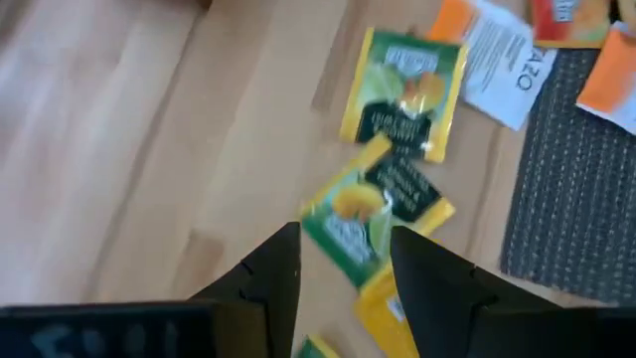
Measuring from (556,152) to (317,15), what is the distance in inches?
6.98

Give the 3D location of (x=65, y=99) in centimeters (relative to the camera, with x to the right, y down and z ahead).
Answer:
(-16.9, -5.4, 21.0)

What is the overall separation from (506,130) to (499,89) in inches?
1.03

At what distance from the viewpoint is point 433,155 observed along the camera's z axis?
19.7 centimetres

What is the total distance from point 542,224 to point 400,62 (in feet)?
0.433

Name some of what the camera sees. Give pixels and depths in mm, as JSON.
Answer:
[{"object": "green sachet", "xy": [377, 211], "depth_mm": 194}]

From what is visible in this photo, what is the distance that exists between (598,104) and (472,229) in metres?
0.111

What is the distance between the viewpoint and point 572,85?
0.670 feet

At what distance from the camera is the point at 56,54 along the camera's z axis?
214 millimetres

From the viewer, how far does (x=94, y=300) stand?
7.65 inches

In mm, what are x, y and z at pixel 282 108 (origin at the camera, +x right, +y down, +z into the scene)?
(-24, -47, 207)

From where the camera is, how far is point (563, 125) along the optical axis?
20.1cm

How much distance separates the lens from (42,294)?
0.195 meters

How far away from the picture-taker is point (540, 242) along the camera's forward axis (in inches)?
7.61

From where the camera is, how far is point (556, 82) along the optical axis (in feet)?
0.673
